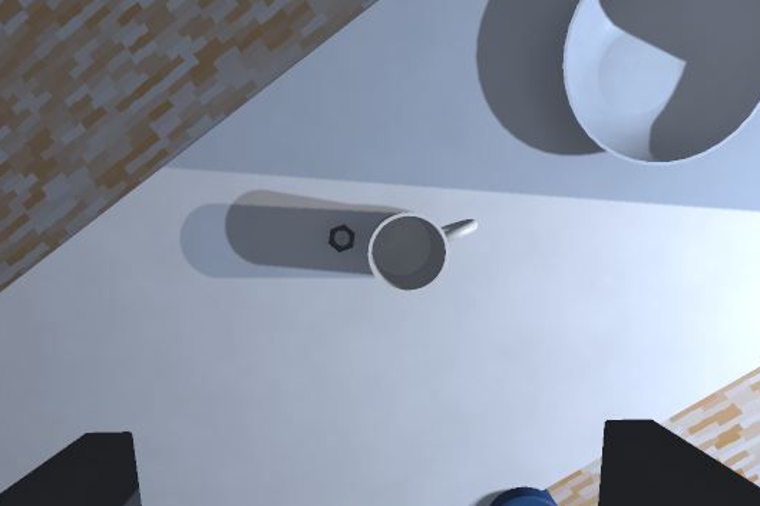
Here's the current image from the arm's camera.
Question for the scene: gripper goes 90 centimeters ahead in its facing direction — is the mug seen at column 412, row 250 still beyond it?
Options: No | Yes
No
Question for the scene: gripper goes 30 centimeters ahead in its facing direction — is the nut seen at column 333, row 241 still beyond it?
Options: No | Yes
Yes
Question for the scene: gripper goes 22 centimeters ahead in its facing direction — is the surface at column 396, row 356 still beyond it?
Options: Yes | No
Yes
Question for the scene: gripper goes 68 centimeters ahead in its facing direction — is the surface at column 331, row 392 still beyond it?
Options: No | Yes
No
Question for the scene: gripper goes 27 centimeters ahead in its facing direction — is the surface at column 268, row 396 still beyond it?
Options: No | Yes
Yes
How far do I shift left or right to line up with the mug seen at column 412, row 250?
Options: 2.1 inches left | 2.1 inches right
2.1 inches right
